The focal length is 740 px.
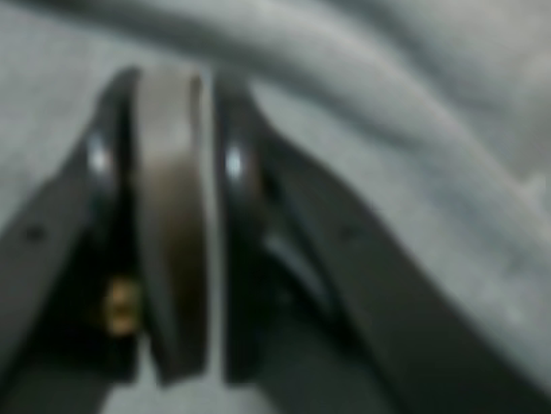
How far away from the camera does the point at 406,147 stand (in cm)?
15.5

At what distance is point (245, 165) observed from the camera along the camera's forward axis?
9.4 centimetres

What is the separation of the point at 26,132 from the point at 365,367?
10.6cm

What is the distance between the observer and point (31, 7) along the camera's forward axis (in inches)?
5.98

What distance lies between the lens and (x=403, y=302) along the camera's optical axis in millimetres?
75

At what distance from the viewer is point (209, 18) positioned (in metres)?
0.152

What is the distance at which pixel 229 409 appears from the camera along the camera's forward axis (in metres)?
0.152

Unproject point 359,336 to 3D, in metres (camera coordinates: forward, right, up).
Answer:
(0.071, 0.008, -0.012)

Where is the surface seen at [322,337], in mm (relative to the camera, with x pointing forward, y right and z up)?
(81, 5, -14)

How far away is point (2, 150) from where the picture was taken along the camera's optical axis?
15.0cm

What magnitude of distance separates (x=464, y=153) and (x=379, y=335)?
0.093 metres

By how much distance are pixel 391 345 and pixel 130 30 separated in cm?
10.6

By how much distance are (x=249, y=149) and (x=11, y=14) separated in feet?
0.278

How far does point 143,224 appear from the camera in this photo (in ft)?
0.303
